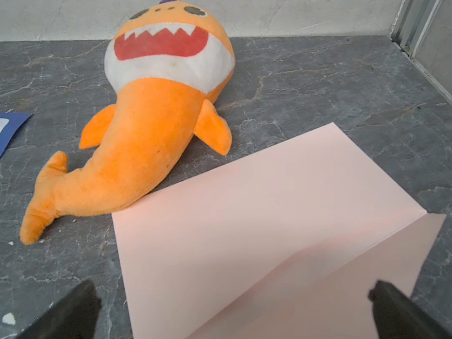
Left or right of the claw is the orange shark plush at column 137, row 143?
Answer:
Left.
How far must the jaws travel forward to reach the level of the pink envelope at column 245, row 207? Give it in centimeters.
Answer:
10.6 cm.
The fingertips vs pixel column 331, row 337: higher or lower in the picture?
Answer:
Higher.
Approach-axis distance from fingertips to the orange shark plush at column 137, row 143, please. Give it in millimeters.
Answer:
103 mm.
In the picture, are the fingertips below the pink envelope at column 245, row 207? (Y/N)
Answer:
Y.
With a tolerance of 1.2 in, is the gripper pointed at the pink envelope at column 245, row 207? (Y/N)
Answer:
N.
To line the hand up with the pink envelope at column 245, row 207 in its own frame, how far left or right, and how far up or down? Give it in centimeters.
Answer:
Right: 0.2 cm, down: 5.5 cm.
